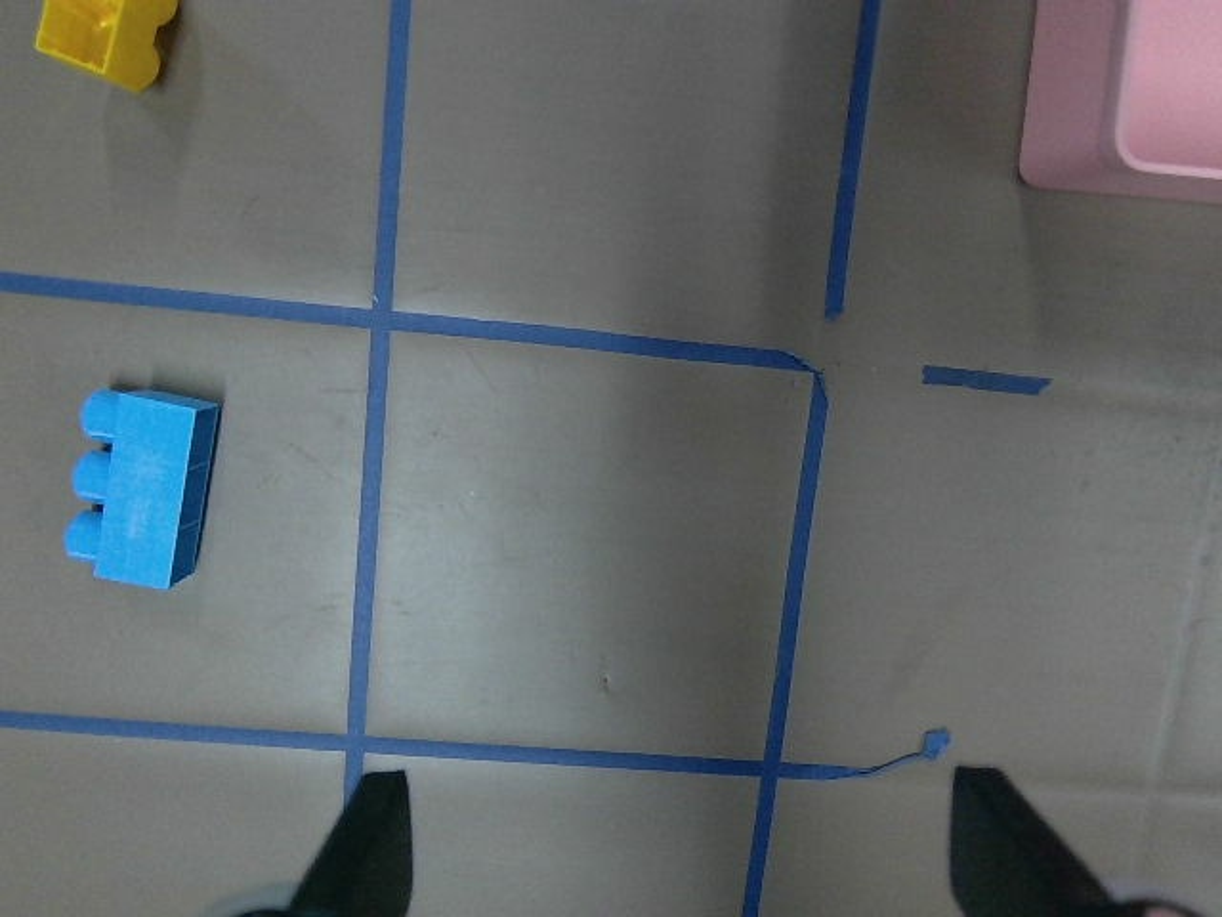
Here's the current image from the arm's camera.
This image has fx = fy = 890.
**Question:** Looking at this picture, how long is the blue block, in centimetres?
**Answer:** 9.7 cm.

